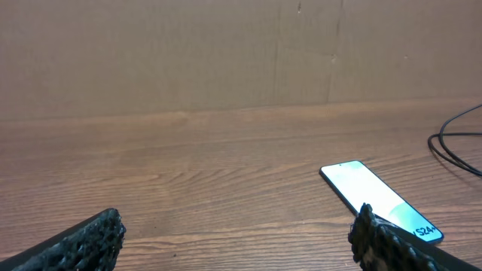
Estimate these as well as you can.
Along the direction of approach, how far does the phone lie ahead of the tips? Measure in inches.
Answer:
8.2 inches
What lateral offset separates the phone from the gripper's fingertips? Measure in inches.
Answer:
6.7 inches to the right
